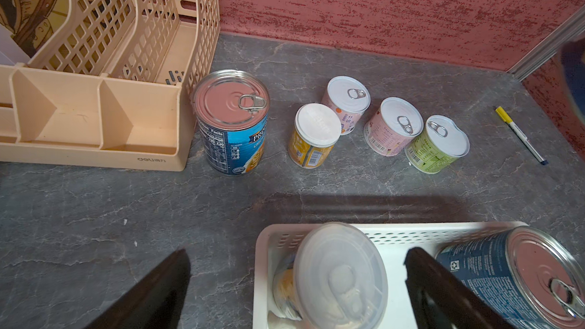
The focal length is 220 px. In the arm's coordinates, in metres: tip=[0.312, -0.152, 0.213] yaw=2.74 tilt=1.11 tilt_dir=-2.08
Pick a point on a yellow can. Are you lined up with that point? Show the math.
Yellow can: at (339, 276)
Spot straight below the gripper: (267, 283)
Gap right in the image ~ 0.042 m
Gap up in the image ~ 0.001 m
Image right, in the arm's axes = (cos(yaw), sin(yaw)) = (cos(2.74), sin(2.74)) = (-0.920, 0.391)
Image up, in the arm's axes = (-sin(yaw), cos(yaw)) = (-0.391, -0.920)
Move = gap right * image right + gap up * image up = 0.042 * (-0.920, 0.391) + 0.001 * (-0.391, -0.920) = (-0.039, 0.016) m
New position = tip + move = (0.312, -0.152) + (-0.039, 0.016) = (0.273, -0.136) m
Length of the move = sqrt((-0.039)**2 + 0.016**2) = 0.042 m
Lined up (within 0.02 m)? 0.042 >= 0.02, so no
